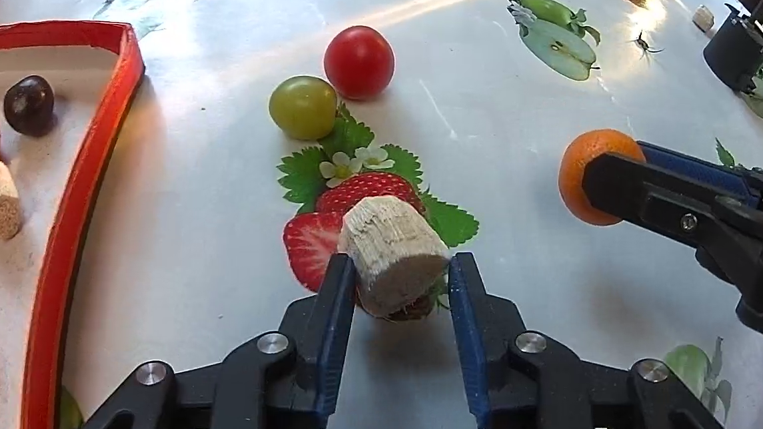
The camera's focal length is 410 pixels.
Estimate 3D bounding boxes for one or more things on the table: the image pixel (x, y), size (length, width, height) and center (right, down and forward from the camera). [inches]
green cherry tomato: [304, 107], [1.0, 0.7, 0.9], [-1.3, -1.6, 6.3] in

